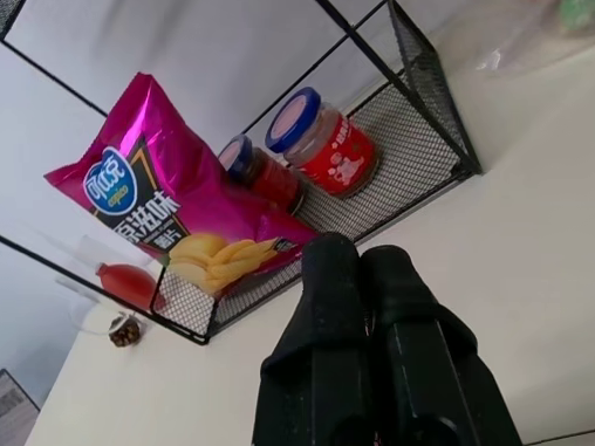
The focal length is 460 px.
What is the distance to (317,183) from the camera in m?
0.380

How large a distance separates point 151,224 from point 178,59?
8.98 inches

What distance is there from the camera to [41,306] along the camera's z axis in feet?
2.794

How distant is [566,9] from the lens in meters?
0.279

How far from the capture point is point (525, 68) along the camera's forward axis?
311mm

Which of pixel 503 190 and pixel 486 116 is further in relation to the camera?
pixel 486 116

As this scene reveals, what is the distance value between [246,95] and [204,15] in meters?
0.091

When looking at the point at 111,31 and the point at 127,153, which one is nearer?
the point at 127,153

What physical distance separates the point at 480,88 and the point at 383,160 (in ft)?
0.299

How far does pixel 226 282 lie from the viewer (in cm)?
40.1

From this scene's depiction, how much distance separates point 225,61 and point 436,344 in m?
0.475

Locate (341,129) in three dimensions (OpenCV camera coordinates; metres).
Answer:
(0.034, -0.072, 0.358)

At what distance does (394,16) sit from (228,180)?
0.184 m

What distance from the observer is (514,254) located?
23.4cm

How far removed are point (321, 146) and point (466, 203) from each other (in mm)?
121

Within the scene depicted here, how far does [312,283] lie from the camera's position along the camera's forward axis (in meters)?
0.081

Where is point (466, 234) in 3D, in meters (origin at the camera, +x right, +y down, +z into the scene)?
(0.099, 0.007, 0.267)

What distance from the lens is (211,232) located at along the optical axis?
0.351 meters

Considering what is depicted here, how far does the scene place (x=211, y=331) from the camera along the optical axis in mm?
439

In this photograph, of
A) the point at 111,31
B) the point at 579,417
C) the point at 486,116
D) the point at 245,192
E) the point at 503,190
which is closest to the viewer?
the point at 579,417

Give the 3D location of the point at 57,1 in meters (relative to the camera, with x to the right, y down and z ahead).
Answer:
(-0.238, -0.220, 0.466)

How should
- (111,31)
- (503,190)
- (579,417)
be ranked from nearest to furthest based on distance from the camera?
1. (579,417)
2. (503,190)
3. (111,31)

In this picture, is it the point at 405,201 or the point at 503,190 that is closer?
the point at 503,190
